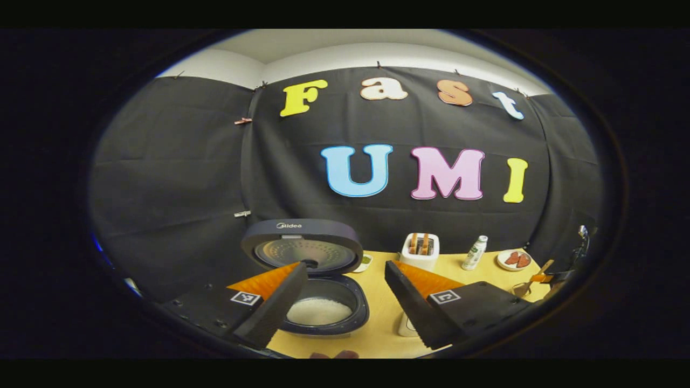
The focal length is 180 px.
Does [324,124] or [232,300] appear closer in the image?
[232,300]

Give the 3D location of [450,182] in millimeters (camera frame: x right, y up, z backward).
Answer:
(490, 66, -688)

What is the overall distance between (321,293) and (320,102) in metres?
0.916

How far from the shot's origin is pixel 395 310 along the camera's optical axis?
1.296ft

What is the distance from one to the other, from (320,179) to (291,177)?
6.27 inches

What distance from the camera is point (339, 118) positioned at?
0.746 m

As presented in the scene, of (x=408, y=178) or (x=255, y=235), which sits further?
(x=408, y=178)

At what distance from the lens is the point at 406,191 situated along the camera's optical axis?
2.503 ft

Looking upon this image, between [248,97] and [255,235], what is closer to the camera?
[255,235]

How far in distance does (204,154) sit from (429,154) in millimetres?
1148

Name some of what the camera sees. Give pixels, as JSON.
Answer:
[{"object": "small dish", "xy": [364, 263]}, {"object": "spoon", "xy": [525, 287]}, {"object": "rice cooker", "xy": [324, 324]}]

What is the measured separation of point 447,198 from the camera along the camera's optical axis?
2.298 ft

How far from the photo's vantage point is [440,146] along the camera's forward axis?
2.182ft

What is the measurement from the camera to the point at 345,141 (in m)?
0.770

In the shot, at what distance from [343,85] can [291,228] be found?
0.812 m

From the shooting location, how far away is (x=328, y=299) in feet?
1.402

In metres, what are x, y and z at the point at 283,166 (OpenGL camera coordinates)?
(-0.327, 0.177, -0.859)

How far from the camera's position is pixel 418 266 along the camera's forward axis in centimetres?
50.6
